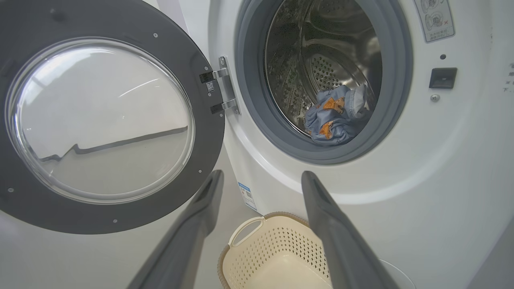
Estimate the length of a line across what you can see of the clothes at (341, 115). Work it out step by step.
Actual size ≈ 14.1 cm
Edge pixels: (305, 122), (367, 110)
Size in pixels = √((367 − 305)² + (122 − 110)²) = 63 px
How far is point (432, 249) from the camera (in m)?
0.29
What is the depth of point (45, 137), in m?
0.36
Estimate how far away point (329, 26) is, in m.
0.57
